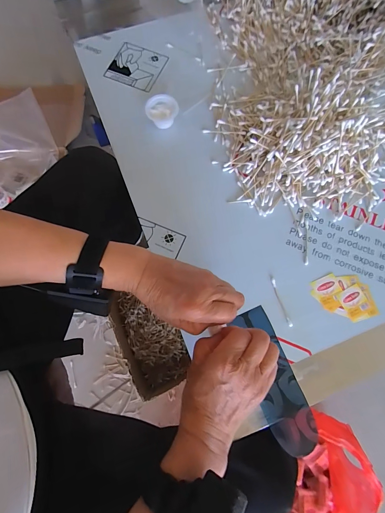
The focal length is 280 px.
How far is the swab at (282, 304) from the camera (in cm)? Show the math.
Edges: (270, 275), (291, 327)
Physical span ≈ 8.4 cm
Apparent span = √((291 - 270)² + (327 - 275)²) = 56 px
Depth = focal length · physical span / apparent span = 280 · 8.4 / 56 = 42.0 cm
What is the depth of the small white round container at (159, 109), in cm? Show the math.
Edges: (161, 94), (161, 129)
Physical span ≈ 6.0 cm
Apparent span = 129 - 94 = 35 px
Depth = focal length · physical span / apparent span = 280 · 6.0 / 35 = 48.0 cm
